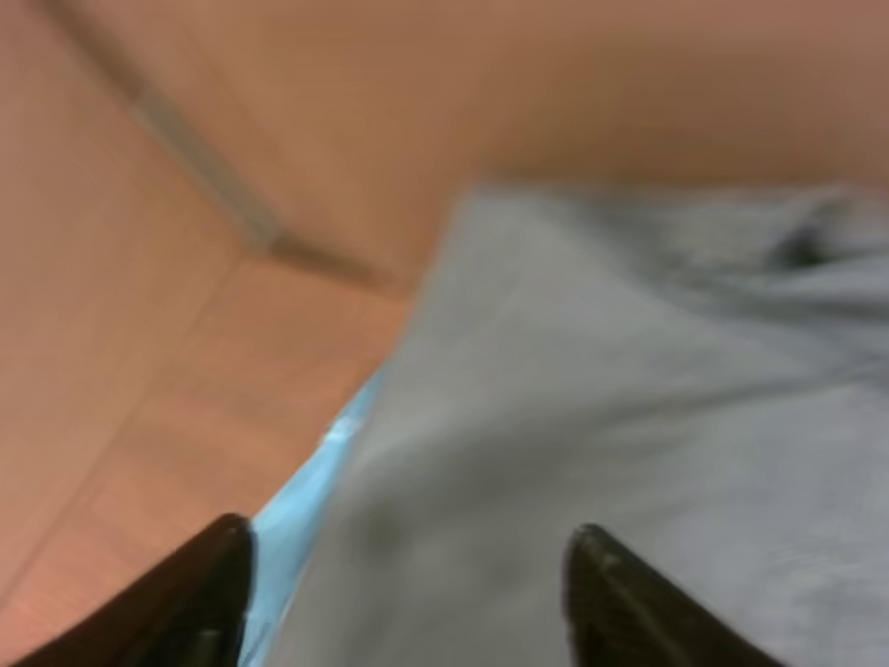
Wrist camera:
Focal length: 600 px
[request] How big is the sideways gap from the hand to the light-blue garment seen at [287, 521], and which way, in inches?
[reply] Left by 2.0in
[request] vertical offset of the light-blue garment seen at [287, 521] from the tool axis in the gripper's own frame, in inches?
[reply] Down by 3.9in
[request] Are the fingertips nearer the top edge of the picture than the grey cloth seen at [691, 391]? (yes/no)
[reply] No
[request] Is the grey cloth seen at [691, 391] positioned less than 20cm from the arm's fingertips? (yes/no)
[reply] Yes
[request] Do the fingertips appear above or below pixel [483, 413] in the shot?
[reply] Below
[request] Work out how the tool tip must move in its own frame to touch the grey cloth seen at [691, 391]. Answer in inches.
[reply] Right by 3.3in, then down by 0.9in, then forward by 3.3in
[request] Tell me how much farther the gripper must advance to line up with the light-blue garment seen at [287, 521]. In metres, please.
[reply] Roughly 0.110m
